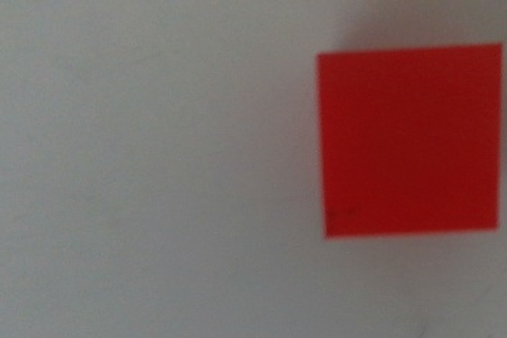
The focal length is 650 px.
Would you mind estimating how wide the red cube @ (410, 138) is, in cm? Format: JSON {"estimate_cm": 4.8}
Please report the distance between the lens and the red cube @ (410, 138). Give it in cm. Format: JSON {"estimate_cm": 17.2}
